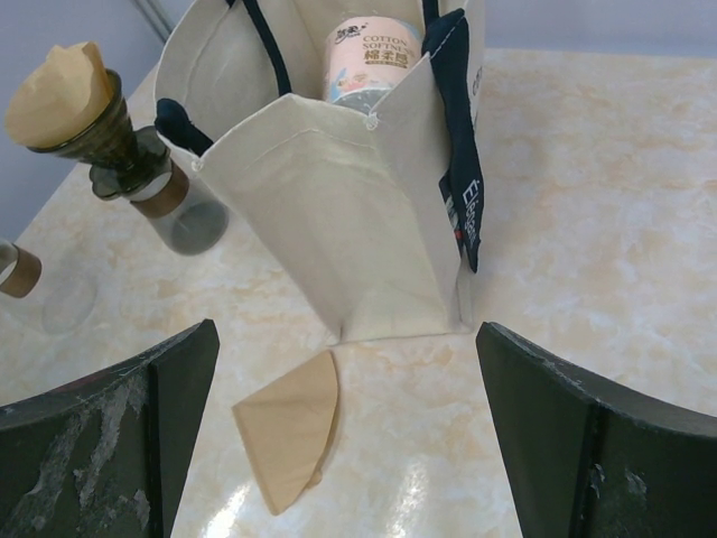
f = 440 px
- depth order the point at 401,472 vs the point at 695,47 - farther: the point at 695,47
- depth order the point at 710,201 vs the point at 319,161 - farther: the point at 710,201
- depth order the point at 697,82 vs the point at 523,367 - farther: the point at 697,82
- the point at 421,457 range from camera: 37.9 centimeters
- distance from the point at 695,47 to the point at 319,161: 50.0 centimeters
